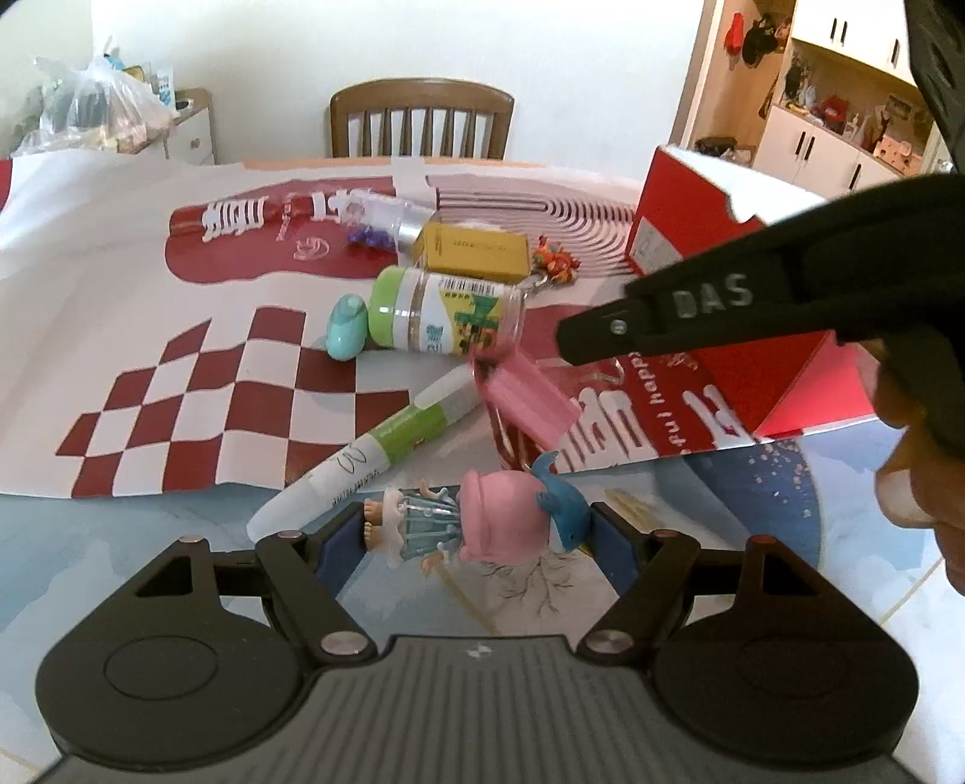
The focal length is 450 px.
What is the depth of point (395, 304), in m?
0.225
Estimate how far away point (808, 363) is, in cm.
19.4
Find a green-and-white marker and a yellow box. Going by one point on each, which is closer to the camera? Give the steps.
Green-and-white marker: pixel (450, 398), depth ≈ 21.1 cm
Yellow box: pixel (444, 249), depth ≈ 26.4 cm
Comparison: 21.1 < 26.4
Answer: green-and-white marker
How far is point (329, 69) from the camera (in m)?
0.825
